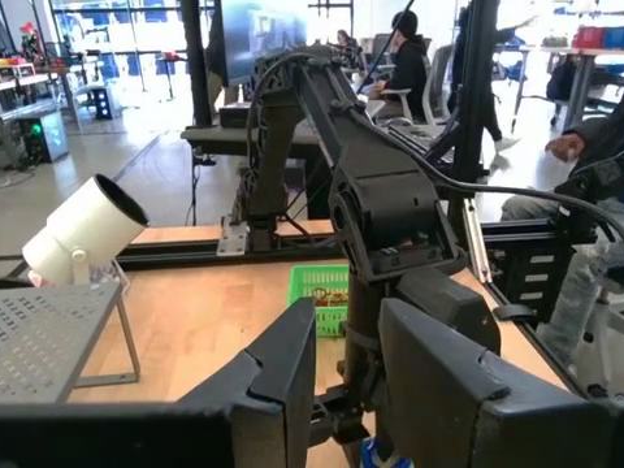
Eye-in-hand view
Tell me the depth offset from the spot at pixel <246, 380> to the spot at pixel <35, 118>. [inches]

Just about 151.8 inches.

The spot at pixel <285, 125>: less than 10 inches from camera? (Y/N)

N

Compute the depth of the spot at pixel <308, 255> in camera coordinates. [inches]

Maybe 29.8 inches.

